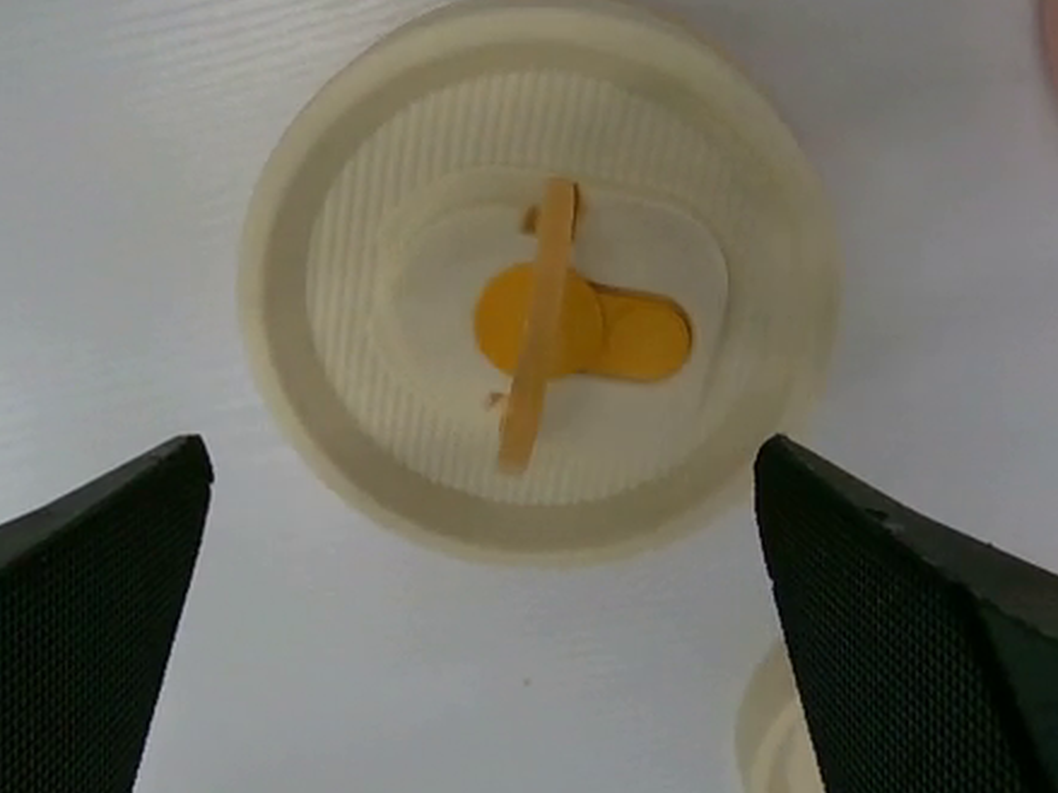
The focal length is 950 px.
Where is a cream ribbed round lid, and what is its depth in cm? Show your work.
Pixel: (398, 196)
Endpoints: (331, 480), (744, 78)
Size in the image = √((744 − 331)² + (480 − 78)²) = 576 px
Actual size ≈ 11.4 cm
Depth = focal length × actual size ÷ size in the image = 950 × 11.4 ÷ 576 = 18.8 cm
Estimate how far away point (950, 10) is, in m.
0.216
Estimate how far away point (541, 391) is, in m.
0.175
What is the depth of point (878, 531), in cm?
10.3
